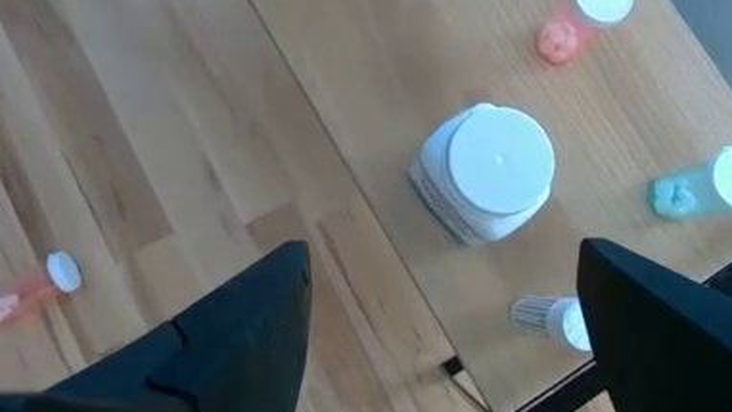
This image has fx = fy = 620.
[INFO] the point at (25,228) depth estimate (inches): 17.1
[INFO] the point at (240,175) distance from the point at (669,169) (inches): 11.1
[INFO] camera-to-point at (104,200) distance (inches): 17.3
[INFO] camera range to the point at (669,169) (inches): 12.1
[INFO] the point at (594,108) distance from viewpoint (inches): 12.3
[INFO] sensor-to-point at (240,175) distance (inches): 17.6
[INFO] depth of the point at (192,92) (inches): 17.8
[INFO] real distance the point at (25,228) to the point at (594,108) (inches): 14.8
